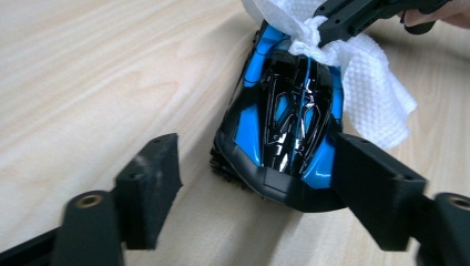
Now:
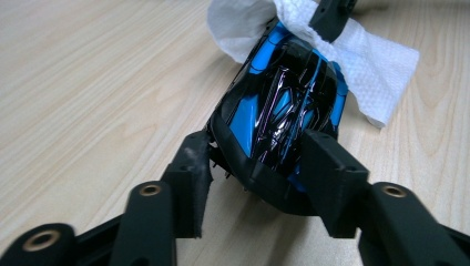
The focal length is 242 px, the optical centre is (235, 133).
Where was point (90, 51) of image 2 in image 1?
out of view
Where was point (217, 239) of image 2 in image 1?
[242, 220]
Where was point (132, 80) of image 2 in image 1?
[148, 22]
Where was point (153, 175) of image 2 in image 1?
hidden
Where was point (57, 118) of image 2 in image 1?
[48, 41]
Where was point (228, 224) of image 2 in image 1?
[254, 206]
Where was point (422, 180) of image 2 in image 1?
hidden
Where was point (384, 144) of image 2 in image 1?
hidden
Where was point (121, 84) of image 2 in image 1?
[134, 23]
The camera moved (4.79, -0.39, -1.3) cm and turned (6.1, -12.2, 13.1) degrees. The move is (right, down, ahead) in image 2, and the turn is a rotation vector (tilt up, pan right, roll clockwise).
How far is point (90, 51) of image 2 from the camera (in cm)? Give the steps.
In image 1: out of view, so can't triangulate
Depth by eye ≈ 23.1 cm
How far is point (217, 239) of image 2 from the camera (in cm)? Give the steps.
In image 1: (242, 220)
Lens distortion: small
With the camera's turn undone = (242, 220) rotated by (-6.1, 12.2, -13.1) degrees = (321, 244)
Parallax in x = 321 - 217 = 104 px
Pixels from centre = 321 - 235 = 86 px
Depth = (focal length · move right - pixels from centre · move ahead) / parallax = (242 · 4.79 - 86 · (-1.3)) / 104 = (1159.18 - (-111.8)) / 104 = 1270.98 / 104 = 12.2 cm
